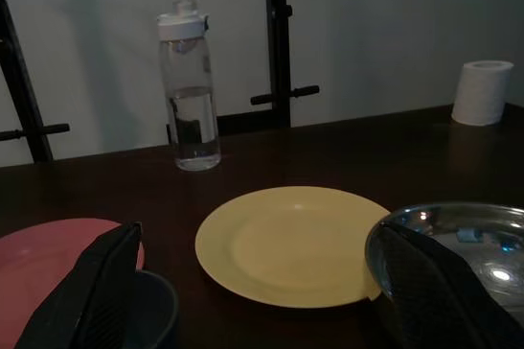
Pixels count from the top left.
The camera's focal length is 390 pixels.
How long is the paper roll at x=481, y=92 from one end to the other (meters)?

0.107 meters end to end.

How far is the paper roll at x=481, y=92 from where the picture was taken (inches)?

Around 24.7 inches.

